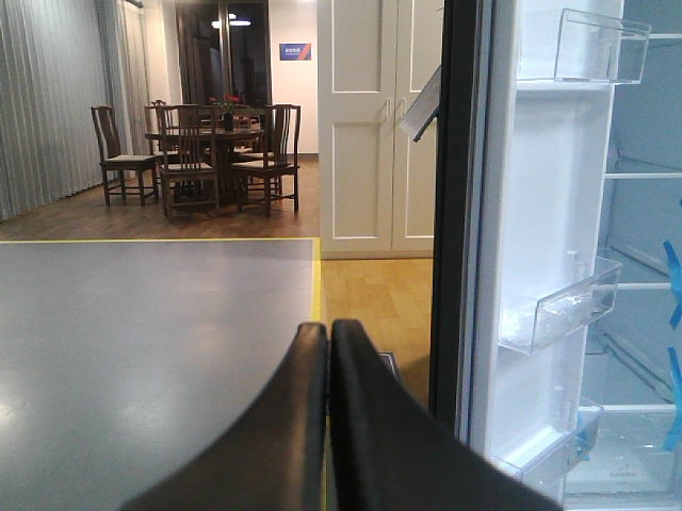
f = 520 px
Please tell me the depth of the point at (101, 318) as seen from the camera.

2.69m

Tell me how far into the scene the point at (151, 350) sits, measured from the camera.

2.32m

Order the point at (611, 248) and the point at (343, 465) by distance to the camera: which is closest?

the point at (343, 465)

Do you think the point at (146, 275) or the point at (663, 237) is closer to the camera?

the point at (663, 237)

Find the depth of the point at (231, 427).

0.08m

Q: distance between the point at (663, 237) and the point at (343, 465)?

1.45m

